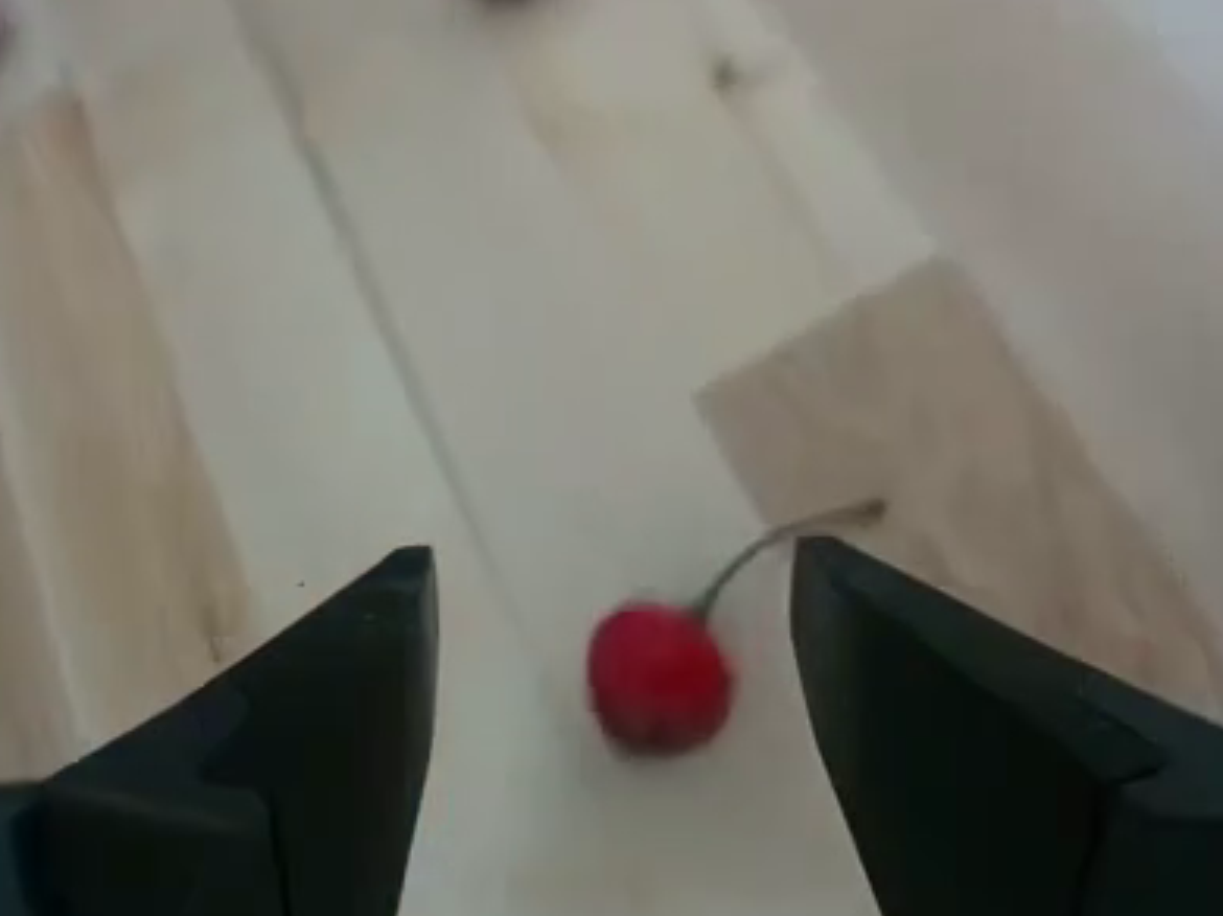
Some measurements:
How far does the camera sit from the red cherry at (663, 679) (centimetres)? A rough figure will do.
14 centimetres
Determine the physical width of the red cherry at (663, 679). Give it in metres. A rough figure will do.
0.02 metres
